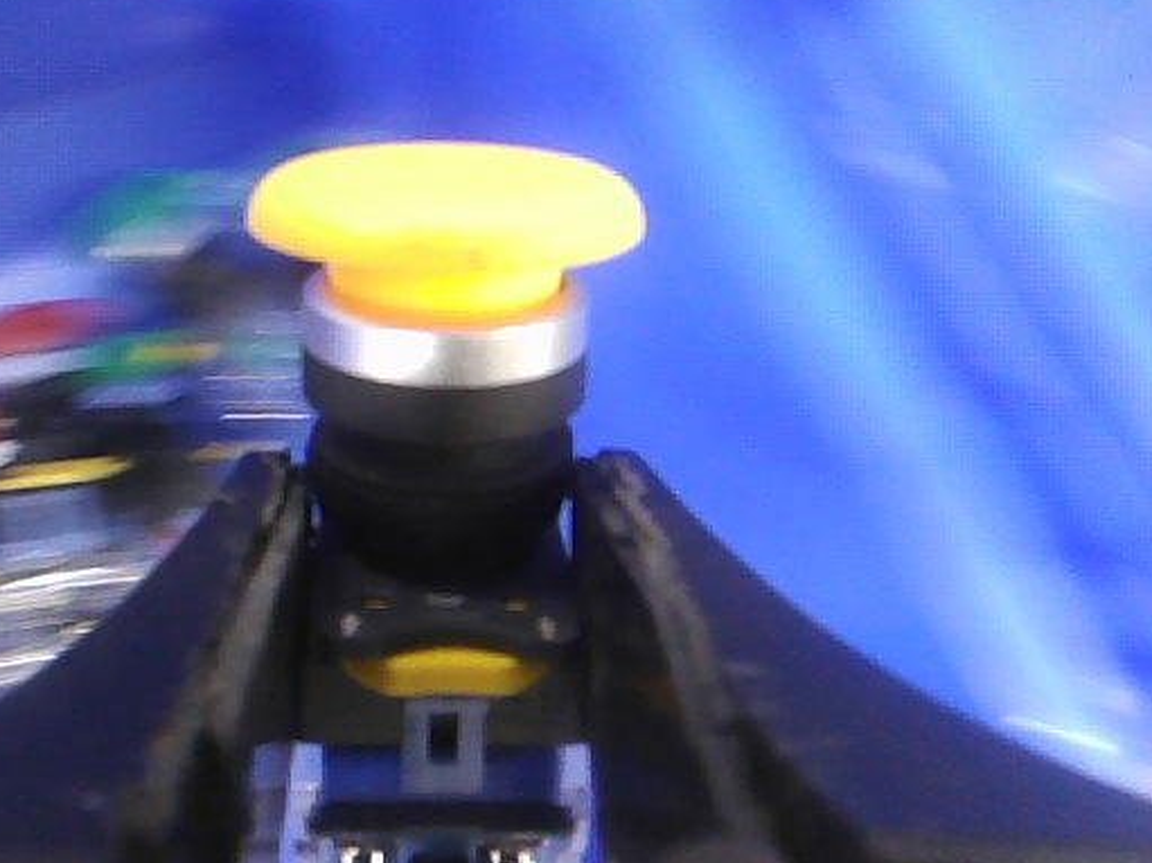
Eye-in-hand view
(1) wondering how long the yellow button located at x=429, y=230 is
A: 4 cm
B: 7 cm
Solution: A
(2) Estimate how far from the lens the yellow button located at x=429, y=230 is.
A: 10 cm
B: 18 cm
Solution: A
